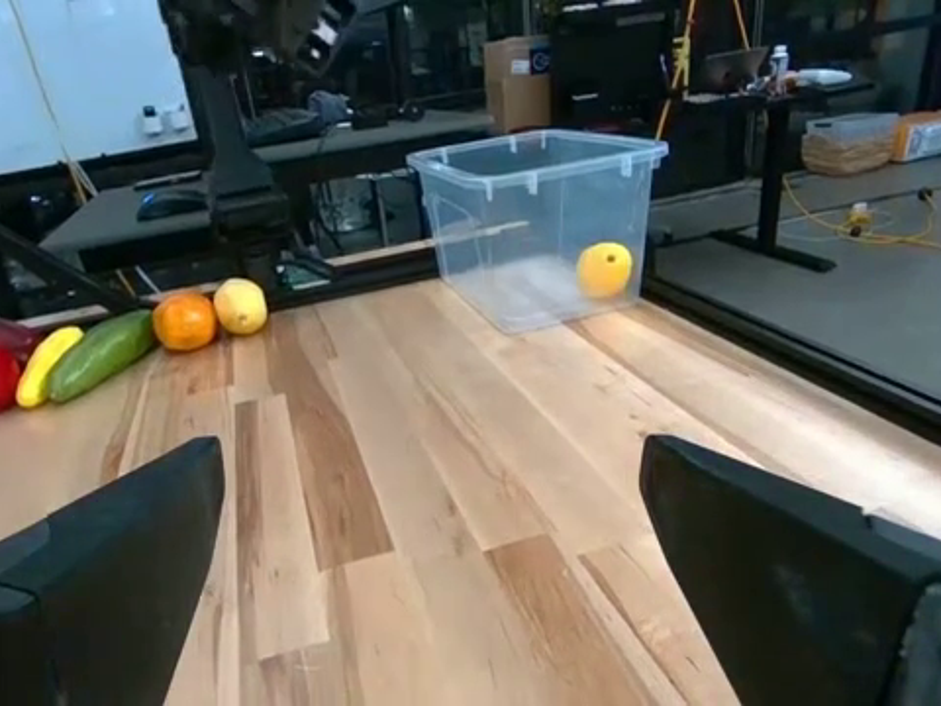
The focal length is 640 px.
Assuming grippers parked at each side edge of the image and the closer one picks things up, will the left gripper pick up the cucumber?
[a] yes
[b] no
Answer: a
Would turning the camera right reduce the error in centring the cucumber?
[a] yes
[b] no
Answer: b
